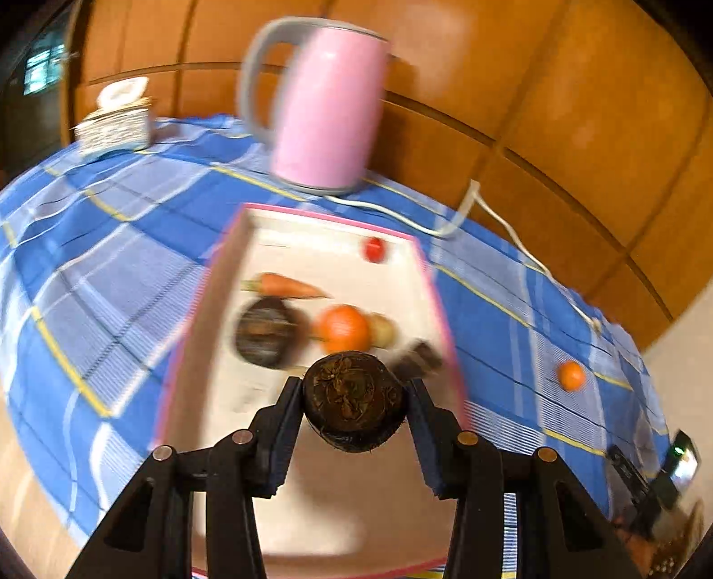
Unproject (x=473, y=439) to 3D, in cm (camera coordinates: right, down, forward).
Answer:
(3.5, 4.4, 6.8)

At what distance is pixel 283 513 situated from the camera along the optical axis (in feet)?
0.377

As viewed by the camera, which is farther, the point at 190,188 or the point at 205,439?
the point at 190,188

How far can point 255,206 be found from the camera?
26.0 cm

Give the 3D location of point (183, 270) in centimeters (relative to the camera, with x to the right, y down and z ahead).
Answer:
(-15.6, -2.0, 21.6)

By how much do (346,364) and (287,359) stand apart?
2.96 inches

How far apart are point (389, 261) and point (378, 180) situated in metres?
0.217

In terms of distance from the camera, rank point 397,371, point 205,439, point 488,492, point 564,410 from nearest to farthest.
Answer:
point 488,492, point 205,439, point 397,371, point 564,410

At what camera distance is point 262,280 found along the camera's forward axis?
0.676ft

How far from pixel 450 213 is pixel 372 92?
25.8cm

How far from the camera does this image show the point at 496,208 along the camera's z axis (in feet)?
1.552

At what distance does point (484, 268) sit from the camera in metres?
0.380

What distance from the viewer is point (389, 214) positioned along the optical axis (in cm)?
37.3

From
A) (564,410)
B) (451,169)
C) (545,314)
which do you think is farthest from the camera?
(451,169)

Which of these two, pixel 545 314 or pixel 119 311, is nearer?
pixel 119 311

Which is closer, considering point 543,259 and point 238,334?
point 238,334

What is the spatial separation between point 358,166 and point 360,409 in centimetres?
34.5

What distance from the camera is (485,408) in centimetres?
21.5

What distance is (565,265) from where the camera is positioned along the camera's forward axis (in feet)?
1.565

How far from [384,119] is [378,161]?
8.6 centimetres

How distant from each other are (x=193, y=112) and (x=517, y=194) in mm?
776

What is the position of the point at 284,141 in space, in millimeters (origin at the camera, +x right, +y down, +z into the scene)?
(-91, -192, 311)

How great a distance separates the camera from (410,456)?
0.533 ft
